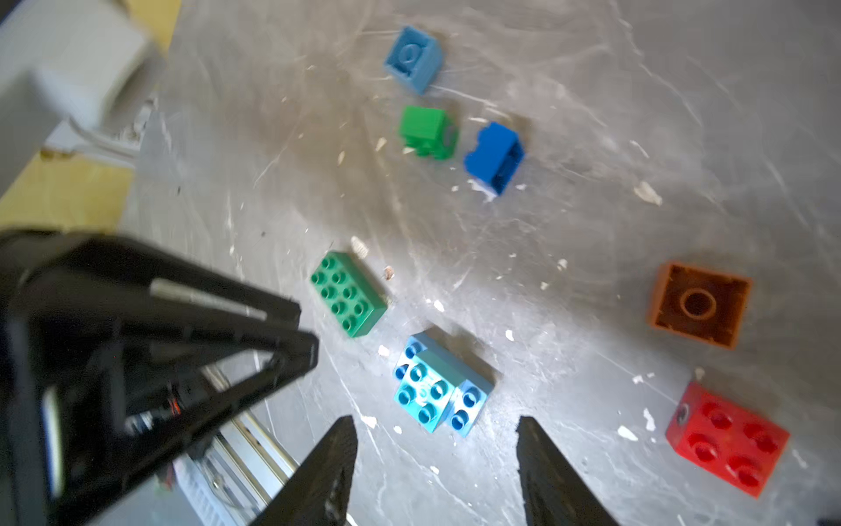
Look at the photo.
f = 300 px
- the long green brick near (x=351, y=298) distance along gripper axis: 13.1 cm
- the long green brick near (x=351, y=298) lateral position vs fingertips: 6.2 cm to the left
